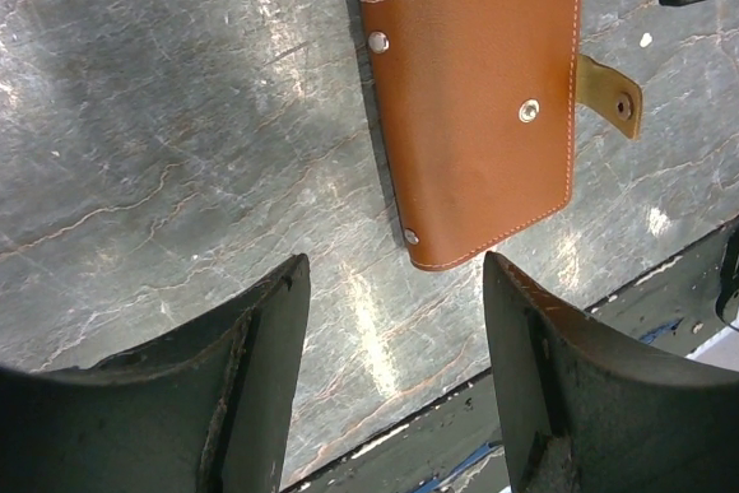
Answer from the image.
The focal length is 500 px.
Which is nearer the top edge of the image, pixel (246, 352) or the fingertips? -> the fingertips
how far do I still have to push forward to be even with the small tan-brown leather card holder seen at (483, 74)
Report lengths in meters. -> 0.059 m
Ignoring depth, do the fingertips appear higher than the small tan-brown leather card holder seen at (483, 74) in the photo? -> no
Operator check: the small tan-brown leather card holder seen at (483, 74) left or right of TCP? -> right
